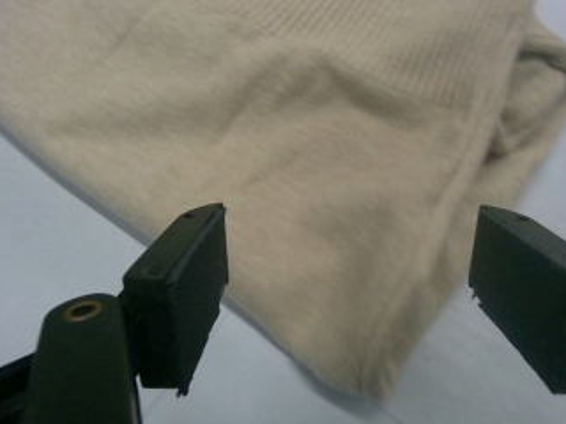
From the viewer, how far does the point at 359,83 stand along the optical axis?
0.199 m

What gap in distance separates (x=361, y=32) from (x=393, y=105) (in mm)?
47

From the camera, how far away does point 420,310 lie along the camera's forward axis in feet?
0.494

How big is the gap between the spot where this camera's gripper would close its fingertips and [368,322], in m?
0.052

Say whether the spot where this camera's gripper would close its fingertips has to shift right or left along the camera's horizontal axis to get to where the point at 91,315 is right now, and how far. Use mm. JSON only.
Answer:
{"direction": "left", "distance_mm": 50}

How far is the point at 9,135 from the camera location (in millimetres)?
219

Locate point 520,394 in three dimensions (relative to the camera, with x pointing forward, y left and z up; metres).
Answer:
(0.137, -0.090, -0.069)

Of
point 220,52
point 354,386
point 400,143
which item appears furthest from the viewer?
point 220,52

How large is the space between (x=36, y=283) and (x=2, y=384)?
132 millimetres

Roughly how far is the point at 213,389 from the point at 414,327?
83mm

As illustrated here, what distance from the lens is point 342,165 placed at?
18.3 centimetres

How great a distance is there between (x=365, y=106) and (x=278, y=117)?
0.148 feet

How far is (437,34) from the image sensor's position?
0.638ft

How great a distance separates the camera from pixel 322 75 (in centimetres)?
20.8

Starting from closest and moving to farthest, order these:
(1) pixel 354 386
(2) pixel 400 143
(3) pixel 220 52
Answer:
1. (1) pixel 354 386
2. (2) pixel 400 143
3. (3) pixel 220 52

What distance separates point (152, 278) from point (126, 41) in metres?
0.214

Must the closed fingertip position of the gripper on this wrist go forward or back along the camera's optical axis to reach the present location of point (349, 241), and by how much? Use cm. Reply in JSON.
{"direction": "forward", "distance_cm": 5.3}

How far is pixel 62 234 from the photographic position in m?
0.187

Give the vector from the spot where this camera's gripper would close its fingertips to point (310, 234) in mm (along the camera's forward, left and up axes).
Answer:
(59, 6, -3)

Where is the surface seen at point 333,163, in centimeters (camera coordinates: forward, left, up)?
(18.4, -2.5, 2.3)

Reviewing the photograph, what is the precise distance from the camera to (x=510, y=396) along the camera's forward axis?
0.451ft

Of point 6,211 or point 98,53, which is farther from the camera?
point 98,53

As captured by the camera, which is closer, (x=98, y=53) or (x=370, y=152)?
(x=370, y=152)

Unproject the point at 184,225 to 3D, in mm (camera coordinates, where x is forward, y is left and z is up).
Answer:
(90, 22, -3)

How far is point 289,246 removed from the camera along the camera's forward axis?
0.557ft

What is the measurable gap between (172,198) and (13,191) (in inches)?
3.24
